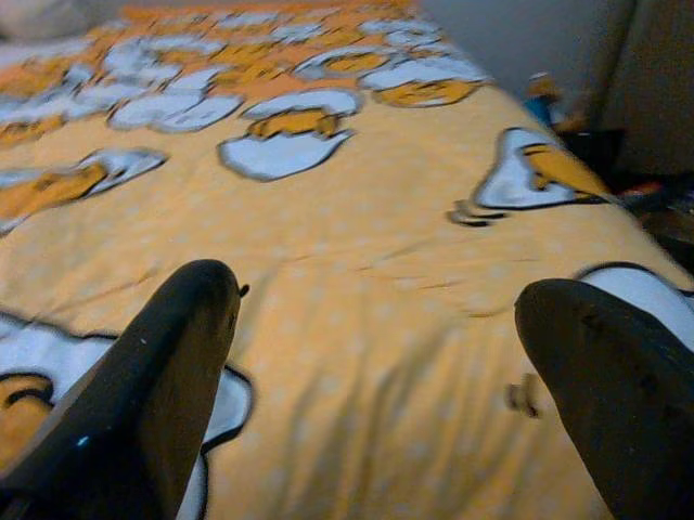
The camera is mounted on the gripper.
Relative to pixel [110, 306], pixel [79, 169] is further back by 16 centimetres.
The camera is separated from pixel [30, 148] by 53 centimetres.
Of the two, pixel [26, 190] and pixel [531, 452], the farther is pixel [26, 190].
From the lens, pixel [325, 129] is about 49 centimetres away.
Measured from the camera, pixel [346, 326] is 27 centimetres away.
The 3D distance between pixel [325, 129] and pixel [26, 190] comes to 30 centimetres.
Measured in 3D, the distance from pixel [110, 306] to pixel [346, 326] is 16 centimetres.
